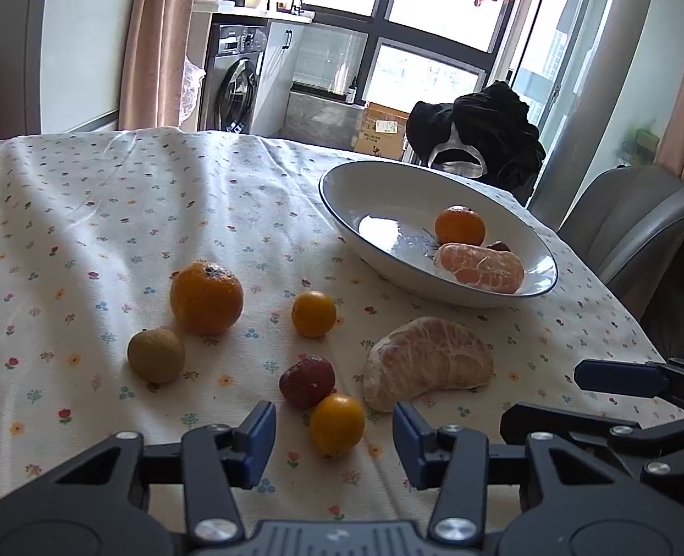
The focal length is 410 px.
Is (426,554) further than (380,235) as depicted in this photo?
No

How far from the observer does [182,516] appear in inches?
4.93

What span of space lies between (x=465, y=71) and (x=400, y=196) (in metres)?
2.589

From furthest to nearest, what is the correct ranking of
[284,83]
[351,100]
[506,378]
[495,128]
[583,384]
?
1. [351,100]
2. [284,83]
3. [495,128]
4. [506,378]
5. [583,384]

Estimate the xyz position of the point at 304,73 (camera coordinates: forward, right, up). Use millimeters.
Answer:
(2628, -255, 1451)

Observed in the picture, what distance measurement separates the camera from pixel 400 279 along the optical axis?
0.869 ft

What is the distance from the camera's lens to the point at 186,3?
3.133 ft

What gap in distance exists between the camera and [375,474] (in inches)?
6.54

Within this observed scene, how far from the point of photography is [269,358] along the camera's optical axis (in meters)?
0.206

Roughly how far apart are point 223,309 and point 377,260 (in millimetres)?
110

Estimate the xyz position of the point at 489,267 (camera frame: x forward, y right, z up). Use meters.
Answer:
(0.285, 0.108, 0.009)

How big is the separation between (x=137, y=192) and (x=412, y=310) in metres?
0.246

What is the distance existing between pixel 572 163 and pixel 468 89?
1.657m

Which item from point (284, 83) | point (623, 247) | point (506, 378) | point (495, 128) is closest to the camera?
point (506, 378)

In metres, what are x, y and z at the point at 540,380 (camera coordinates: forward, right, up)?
(0.245, 0.134, -0.067)

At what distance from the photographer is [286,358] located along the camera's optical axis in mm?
210

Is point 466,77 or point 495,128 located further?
point 466,77

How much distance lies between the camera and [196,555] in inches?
1.91

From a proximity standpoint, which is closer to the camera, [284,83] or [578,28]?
[578,28]

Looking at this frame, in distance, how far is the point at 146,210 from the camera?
11.52 inches

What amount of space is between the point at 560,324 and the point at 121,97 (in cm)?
118.2

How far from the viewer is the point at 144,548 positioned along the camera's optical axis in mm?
47
